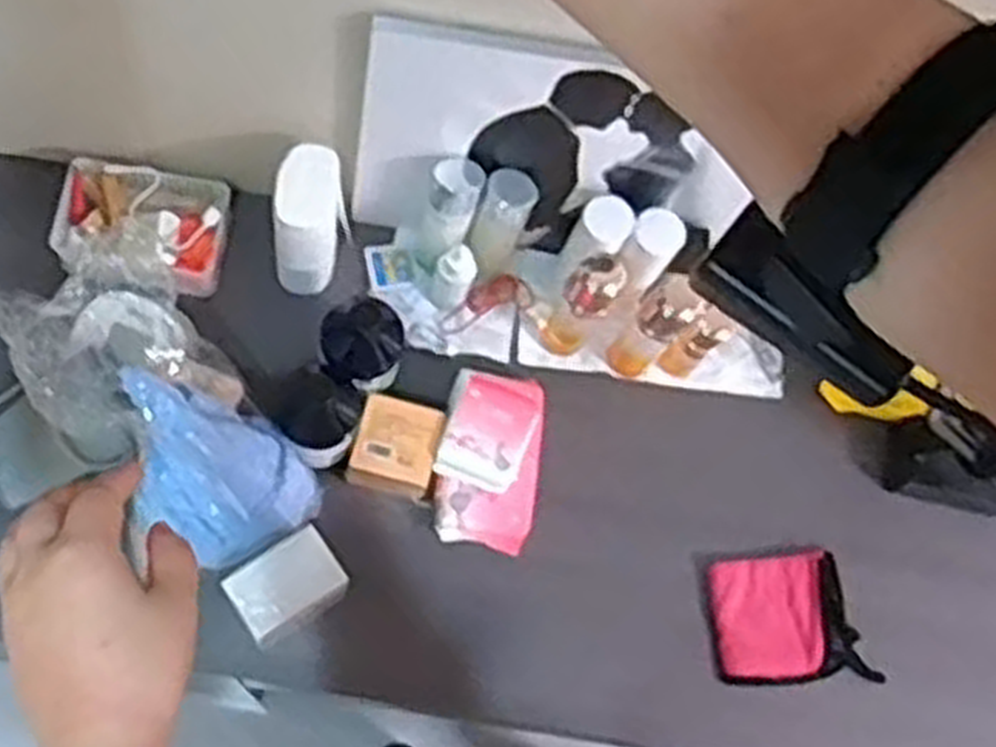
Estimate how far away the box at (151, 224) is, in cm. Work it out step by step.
Edges: (56, 208), (226, 243)
True size ≈ 17.2 cm
Size in pixels = √((226 - 56)² + (243 - 208)²) = 174 px
Focal length ≈ 1150 px
Depth = focal length · true size / size in pixels = 1150 · 17.2 / 174 = 113.7 cm
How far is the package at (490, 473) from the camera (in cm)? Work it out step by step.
Edges: (501, 374), (472, 545)
True size ≈ 16.3 cm
Size in pixels = √((501 - 472)² + (545 - 374)²) = 173 px
Depth = focal length · true size / size in pixels = 1150 · 16.3 / 173 = 108.4 cm
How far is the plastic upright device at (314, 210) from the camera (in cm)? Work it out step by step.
Edges: (309, 142), (309, 296)
True size ≈ 14.9 cm
Size in pixels = 296 - 142 = 154 px
Depth = focal length · true size / size in pixels = 1150 · 14.9 / 154 = 111.3 cm
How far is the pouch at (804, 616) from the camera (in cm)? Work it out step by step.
Edges: (715, 673), (883, 673)
True size ≈ 16.0 cm
Size in pixels = 883 - 715 = 168 px
Depth = focal length · true size / size in pixels = 1150 · 16.0 / 168 = 109.5 cm
